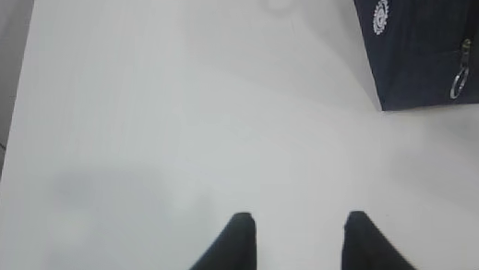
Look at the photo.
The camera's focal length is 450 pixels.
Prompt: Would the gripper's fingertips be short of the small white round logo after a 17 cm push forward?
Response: Yes

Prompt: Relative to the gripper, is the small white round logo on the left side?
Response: No

